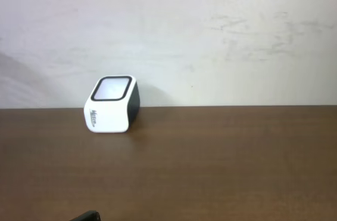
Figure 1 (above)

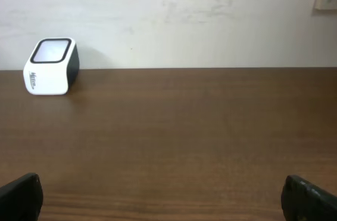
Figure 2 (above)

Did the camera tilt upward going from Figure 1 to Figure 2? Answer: no
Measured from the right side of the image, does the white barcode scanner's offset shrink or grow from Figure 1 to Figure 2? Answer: grow
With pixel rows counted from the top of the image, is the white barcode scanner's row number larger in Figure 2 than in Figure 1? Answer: no
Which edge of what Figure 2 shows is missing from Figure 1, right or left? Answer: right
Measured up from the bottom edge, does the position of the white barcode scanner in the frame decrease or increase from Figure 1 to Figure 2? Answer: increase
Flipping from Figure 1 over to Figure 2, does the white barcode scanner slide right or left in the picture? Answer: left
